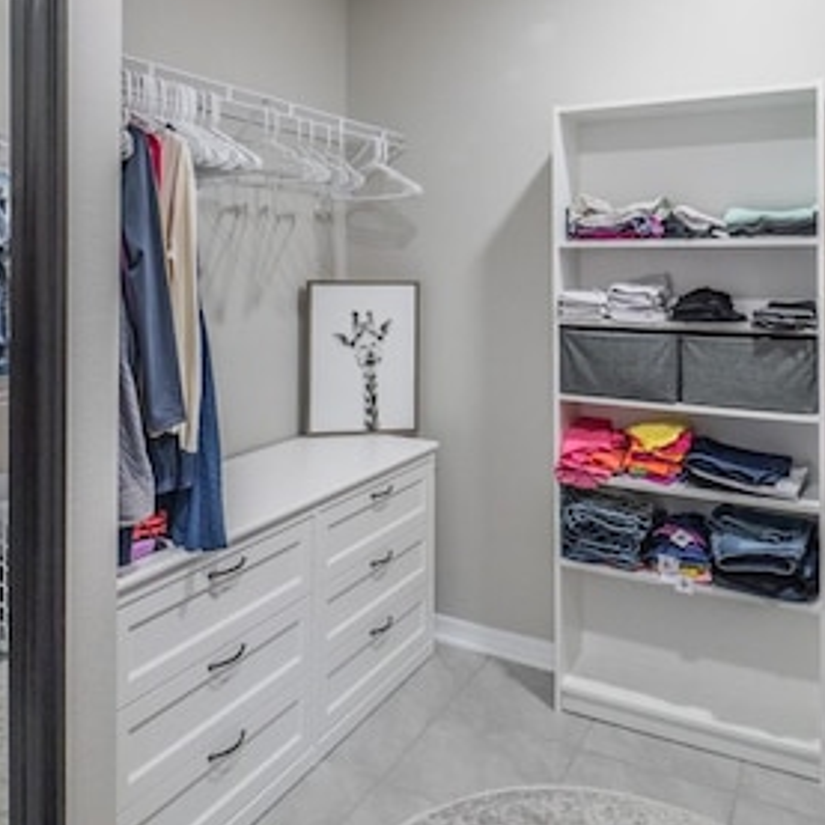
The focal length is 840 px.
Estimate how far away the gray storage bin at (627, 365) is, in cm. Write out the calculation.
Edge pixels: (559, 362), (680, 368)
Actual span ≈ 38.8 cm
Span in pixels = √((680 − 559)² + (368 − 362)²) = 121 px
Distance from the camera = focal length × actual span ÷ span in pixels = 840 × 38.8 ÷ 121 = 269.4 cm
